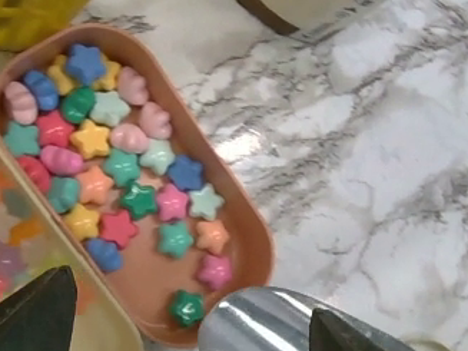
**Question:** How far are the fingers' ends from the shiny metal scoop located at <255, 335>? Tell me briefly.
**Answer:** Around 124 millimetres, I'd say.

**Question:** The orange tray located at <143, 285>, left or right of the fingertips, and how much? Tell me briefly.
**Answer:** Roughly 36 millimetres left.

